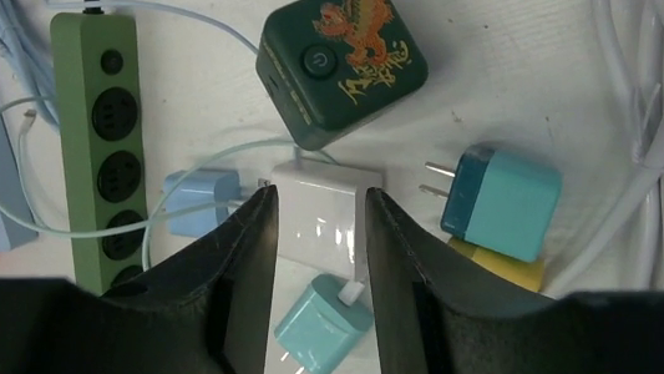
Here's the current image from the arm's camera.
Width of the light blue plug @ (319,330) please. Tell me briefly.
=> For the light blue plug @ (319,330), the width is 0.040 meters.
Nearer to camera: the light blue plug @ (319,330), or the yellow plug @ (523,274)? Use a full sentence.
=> Of the light blue plug @ (319,330) and the yellow plug @ (523,274), the lower depth value goes to the yellow plug.
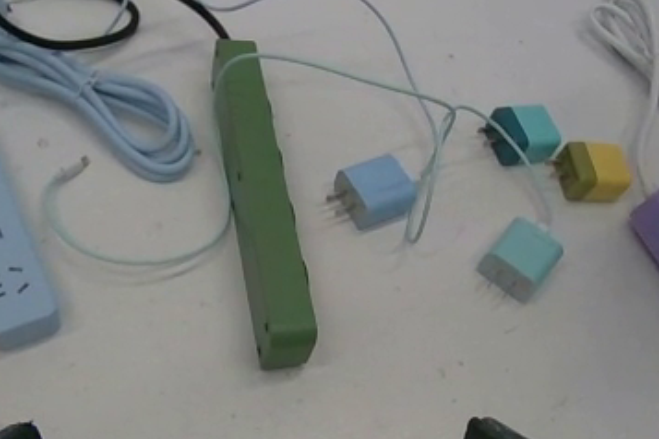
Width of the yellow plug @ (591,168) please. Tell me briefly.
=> For the yellow plug @ (591,168), the width is 0.053 meters.
